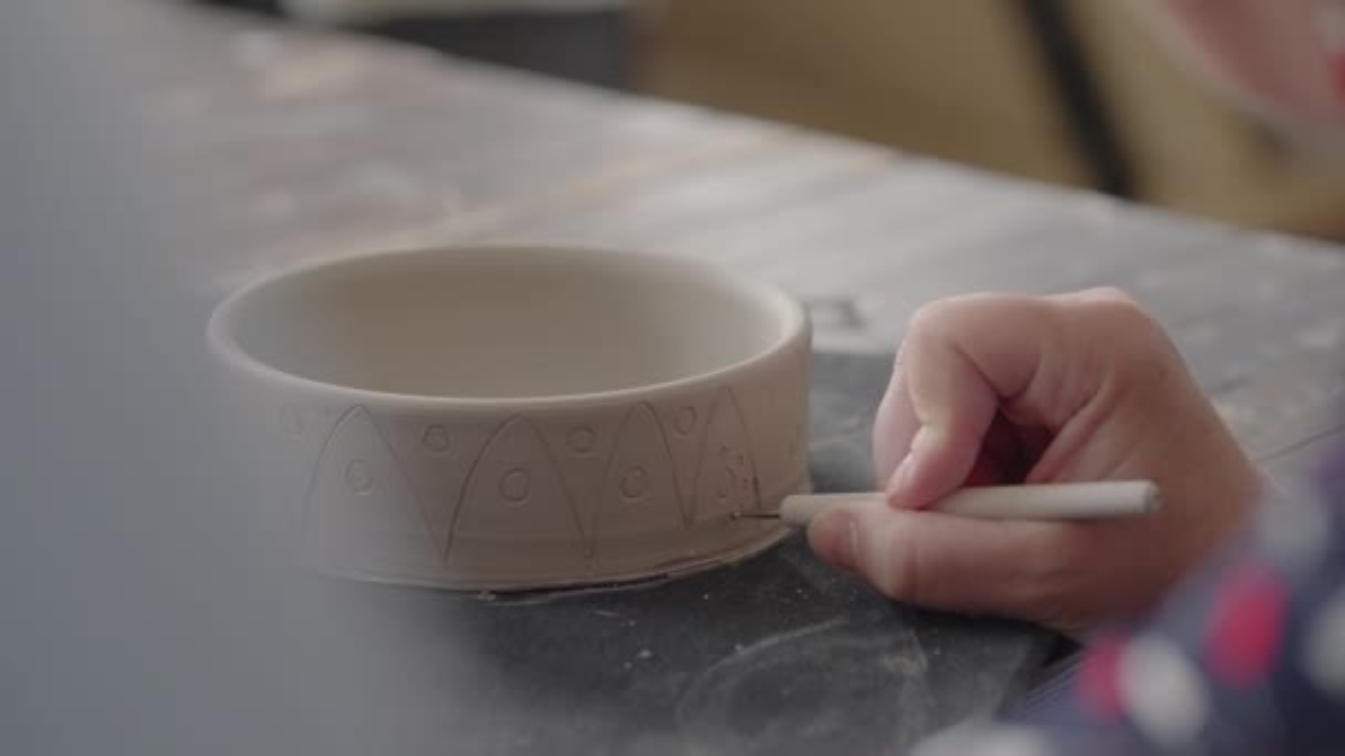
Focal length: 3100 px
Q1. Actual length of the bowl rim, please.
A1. 6.6 in.

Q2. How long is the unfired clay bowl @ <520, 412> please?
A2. 5.9 in.

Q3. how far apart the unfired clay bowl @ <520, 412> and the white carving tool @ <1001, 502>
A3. 5.0 in.

